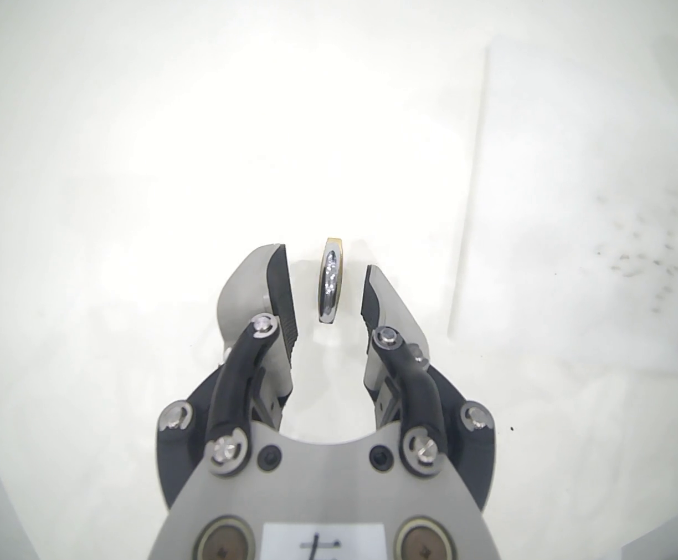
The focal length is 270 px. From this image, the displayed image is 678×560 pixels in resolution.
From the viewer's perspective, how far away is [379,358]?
0.08 meters

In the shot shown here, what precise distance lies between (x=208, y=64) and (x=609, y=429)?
0.38m

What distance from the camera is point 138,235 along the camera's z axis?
0.16m

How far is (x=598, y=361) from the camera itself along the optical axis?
0.18 m

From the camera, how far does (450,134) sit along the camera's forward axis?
165 mm

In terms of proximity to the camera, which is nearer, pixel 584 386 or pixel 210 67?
pixel 210 67

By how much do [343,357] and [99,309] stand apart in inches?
6.48

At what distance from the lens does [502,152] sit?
0.546 ft

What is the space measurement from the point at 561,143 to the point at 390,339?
188 millimetres

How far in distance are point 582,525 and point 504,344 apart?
6.95 inches

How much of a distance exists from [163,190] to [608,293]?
0.996ft

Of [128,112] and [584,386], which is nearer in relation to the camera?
[128,112]

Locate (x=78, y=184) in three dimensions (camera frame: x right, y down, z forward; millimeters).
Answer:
(-172, -63, 159)

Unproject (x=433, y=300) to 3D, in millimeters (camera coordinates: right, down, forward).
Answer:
(61, 13, 171)

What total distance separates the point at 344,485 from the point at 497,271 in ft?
0.53

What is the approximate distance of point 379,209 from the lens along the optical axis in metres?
0.17

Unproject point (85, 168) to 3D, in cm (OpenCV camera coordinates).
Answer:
(-16.7, -7.3, 15.9)

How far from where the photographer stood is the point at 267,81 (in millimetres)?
160

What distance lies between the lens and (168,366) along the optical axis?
16.9cm

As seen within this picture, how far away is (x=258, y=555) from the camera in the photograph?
45mm
